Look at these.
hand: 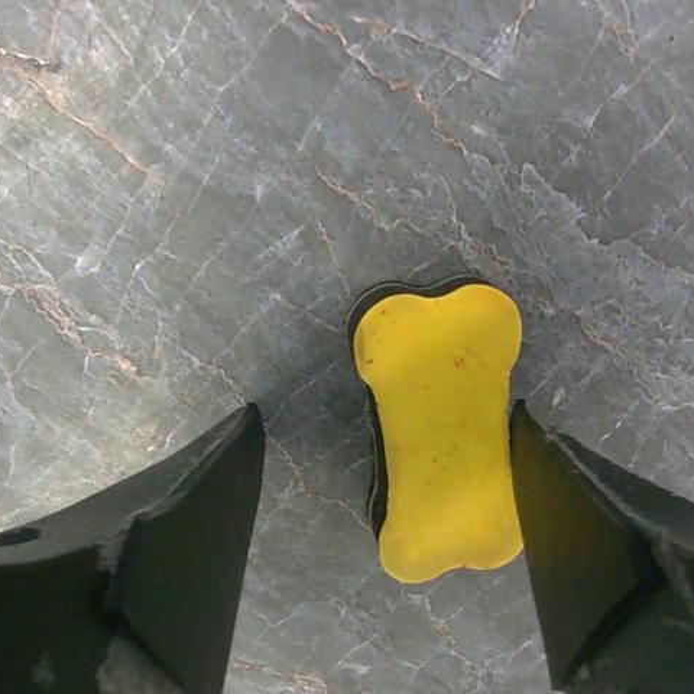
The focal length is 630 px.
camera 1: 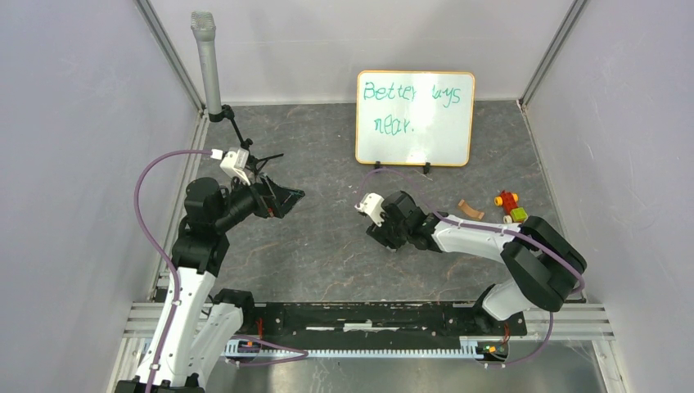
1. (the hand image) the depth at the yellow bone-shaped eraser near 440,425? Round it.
14 cm
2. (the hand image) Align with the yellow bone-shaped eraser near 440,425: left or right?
right
